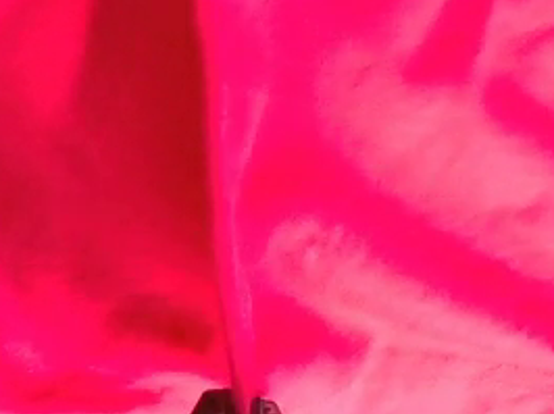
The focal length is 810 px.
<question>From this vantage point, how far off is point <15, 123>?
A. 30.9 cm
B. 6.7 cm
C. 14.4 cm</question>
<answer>C</answer>
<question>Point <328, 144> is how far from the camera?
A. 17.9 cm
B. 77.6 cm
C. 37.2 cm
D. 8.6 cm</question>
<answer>A</answer>
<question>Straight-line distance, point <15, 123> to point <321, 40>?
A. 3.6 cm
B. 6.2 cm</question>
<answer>B</answer>
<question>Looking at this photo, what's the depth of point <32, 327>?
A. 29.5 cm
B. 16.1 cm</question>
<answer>B</answer>
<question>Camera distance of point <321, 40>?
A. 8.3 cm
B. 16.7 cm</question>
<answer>B</answer>
